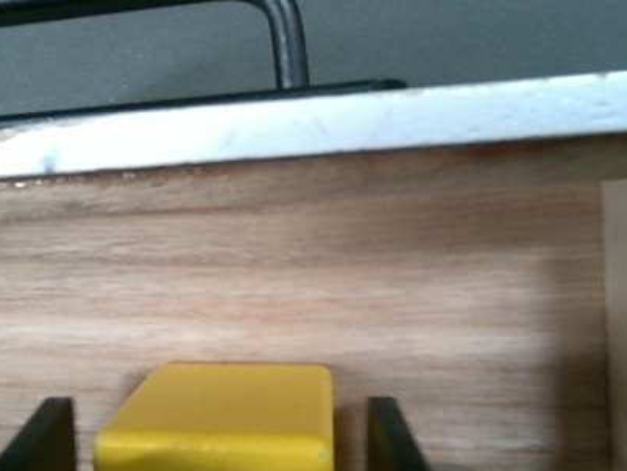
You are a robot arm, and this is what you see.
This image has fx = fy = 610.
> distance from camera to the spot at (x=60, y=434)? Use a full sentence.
The spot at (x=60, y=434) sits 5.6 inches from the camera.
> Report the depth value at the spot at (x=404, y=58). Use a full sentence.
The distance from the camera to the spot at (x=404, y=58) is 10.5 inches.
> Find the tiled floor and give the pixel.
I don't see any tiled floor in this image.
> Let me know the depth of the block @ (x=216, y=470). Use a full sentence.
The camera sees the block @ (x=216, y=470) at a depth of 4.8 inches.
